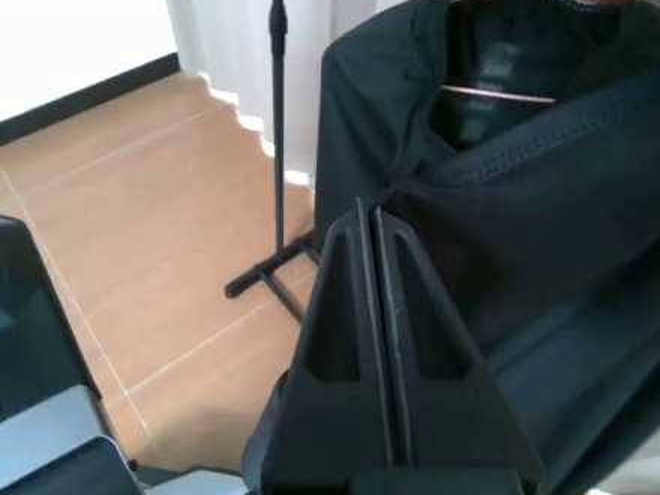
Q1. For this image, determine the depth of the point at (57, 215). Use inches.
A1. 61.1

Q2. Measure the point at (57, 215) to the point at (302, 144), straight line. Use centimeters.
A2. 81.7

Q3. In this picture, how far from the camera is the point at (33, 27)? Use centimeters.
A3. 154.2

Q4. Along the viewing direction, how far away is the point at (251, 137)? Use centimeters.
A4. 177.0

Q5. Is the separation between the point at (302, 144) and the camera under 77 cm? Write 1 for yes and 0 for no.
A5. 0

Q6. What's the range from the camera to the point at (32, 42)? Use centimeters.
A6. 157.4

